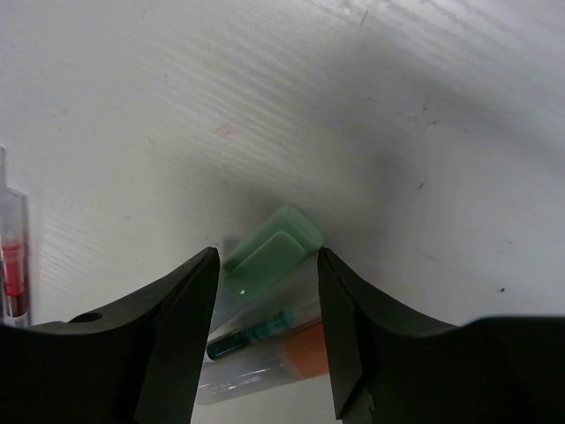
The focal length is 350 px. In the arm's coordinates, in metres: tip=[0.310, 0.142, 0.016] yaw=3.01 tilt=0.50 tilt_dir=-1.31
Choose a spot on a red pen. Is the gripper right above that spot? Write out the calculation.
Red pen: at (12, 246)
Spot straight below the gripper: (268, 255)
Error right in the picture ≈ -0.139 m
Error up in the picture ≈ -0.013 m (measured parallel to the ground, though from here the point appears above the landing spot)
Picture right, in the arm's axes = (cos(yaw), sin(yaw)) = (cos(3.01), sin(3.01)) = (-0.991, 0.131)
Picture up, in the arm's axes = (-sin(yaw), cos(yaw)) = (-0.131, -0.991)
Move = error right × picture right + error up × picture up = -0.139 × (-0.991, 0.131) + (-0.013) × (-0.131, -0.991) = (0.139, -0.005) m
Target = tip + move = (0.310, 0.142) + (0.139, -0.005) = (0.449, 0.137) m
Length of the move = √(0.139² + (-0.005)²) = 0.139 m
Lined up (within 0.02 m)? 0.139 ≥ 0.02, so no
